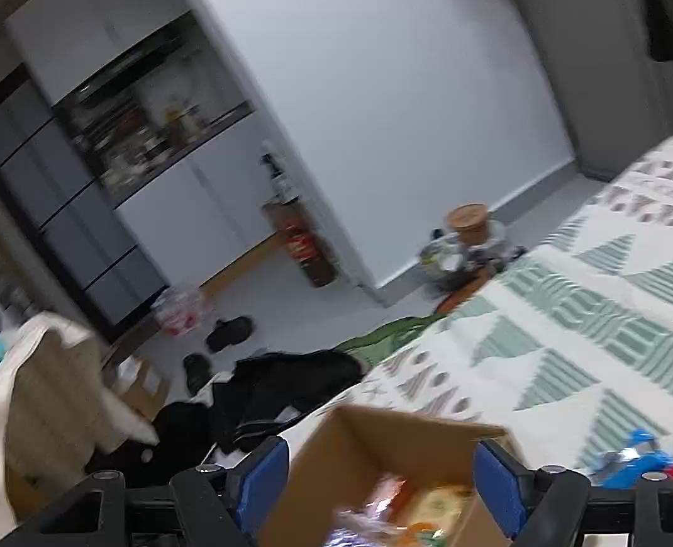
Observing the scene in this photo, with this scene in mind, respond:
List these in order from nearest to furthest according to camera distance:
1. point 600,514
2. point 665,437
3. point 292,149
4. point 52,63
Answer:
point 600,514
point 665,437
point 292,149
point 52,63

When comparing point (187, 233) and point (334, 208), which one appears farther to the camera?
point (187, 233)

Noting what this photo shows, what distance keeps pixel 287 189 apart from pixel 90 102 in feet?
5.633

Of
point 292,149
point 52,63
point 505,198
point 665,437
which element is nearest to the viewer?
point 665,437

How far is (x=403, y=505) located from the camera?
342mm

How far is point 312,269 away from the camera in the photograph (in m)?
1.884

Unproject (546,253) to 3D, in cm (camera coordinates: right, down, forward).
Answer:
(24.9, -2.8, 52.1)

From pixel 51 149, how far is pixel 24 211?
0.441 m

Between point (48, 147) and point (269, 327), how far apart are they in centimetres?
204.8

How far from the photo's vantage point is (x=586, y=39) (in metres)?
1.198

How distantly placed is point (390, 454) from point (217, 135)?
2342 millimetres

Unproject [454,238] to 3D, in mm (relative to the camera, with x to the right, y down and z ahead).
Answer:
(360, -113, 1418)

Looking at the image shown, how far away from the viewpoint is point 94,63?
2178 millimetres

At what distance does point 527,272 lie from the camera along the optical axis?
1.677 ft

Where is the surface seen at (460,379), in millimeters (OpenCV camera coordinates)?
(119, 101, 434)

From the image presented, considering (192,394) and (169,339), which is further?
(169,339)

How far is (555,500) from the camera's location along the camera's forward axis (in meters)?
0.072

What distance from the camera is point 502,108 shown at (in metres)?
1.473

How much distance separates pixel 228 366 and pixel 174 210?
1.061 meters

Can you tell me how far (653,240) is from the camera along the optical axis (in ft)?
1.418

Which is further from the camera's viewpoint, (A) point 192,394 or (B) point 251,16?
(A) point 192,394

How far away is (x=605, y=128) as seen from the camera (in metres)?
1.367

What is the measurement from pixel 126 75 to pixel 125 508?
2928mm
